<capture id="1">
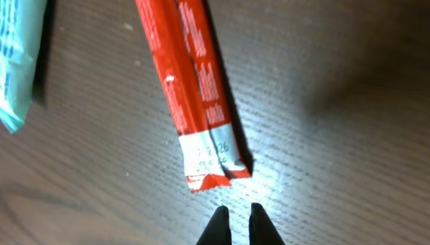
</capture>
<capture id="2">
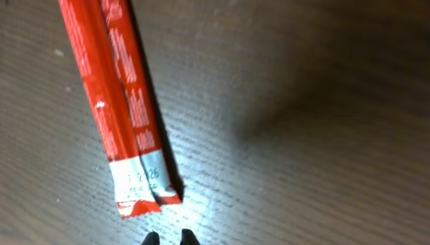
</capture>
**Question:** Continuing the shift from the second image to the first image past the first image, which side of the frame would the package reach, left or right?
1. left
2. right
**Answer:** 2. right

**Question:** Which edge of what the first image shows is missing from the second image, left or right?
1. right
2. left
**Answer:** 2. left

